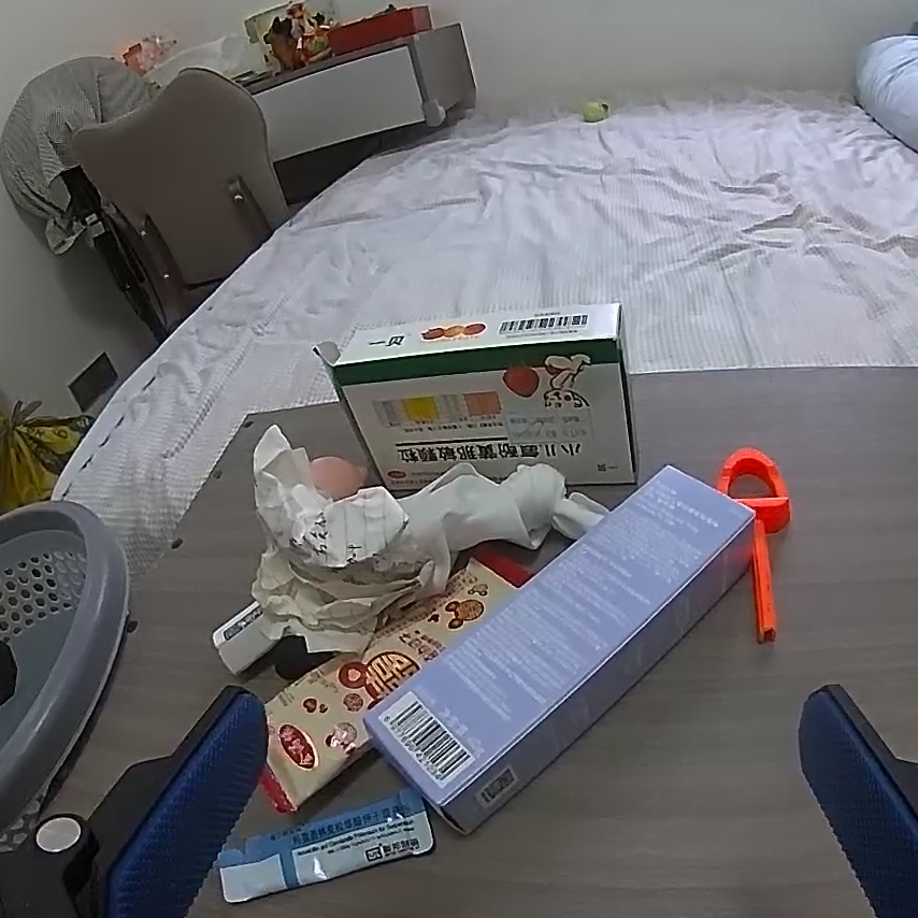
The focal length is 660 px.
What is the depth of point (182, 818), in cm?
7.7
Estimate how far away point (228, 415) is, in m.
0.609
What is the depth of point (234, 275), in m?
0.943
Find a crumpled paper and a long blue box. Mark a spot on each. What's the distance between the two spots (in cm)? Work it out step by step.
Crumpled paper: at (343, 551), depth ≈ 23.3 cm
Long blue box: at (569, 637), depth ≈ 21.3 cm
Offset in the image plane ≈ 8.5 cm
Depth offset = 23.3 − 21.3 = 2.0 cm
Straight-line distance = √(offset in the image plane² + depth offset²) = √(8.5² + 2.0²) = 8.7 cm
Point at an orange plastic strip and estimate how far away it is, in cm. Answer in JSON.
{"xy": [762, 546], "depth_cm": 25.2}
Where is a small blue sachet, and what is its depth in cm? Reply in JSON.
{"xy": [327, 852], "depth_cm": 20.1}
